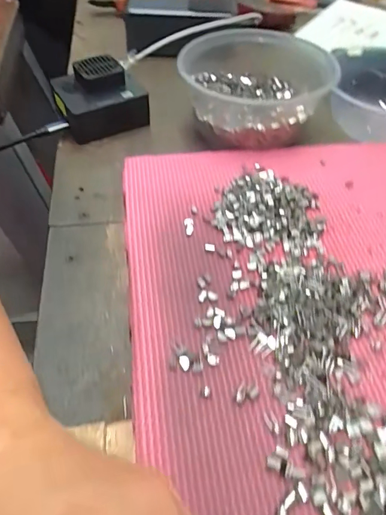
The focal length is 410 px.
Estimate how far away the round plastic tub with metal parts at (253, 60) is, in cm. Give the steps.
Opposite edges: (181, 77), (339, 67)
Real span ≈ 14.8 cm
Span in the image = √((339 - 181)² + (77 - 67)²) = 158 px
Distance from the camera = focal length · real span / span in the image = 410 · 14.8 / 158 = 38.4 cm
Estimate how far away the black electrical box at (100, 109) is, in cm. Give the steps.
Opposite edges: (56, 104), (149, 104)
Real span ≈ 9.1 cm
Span in the image = 149 - 56 = 93 px
Distance from the camera = focal length · real span / span in the image = 410 · 9.1 / 93 = 40.1 cm
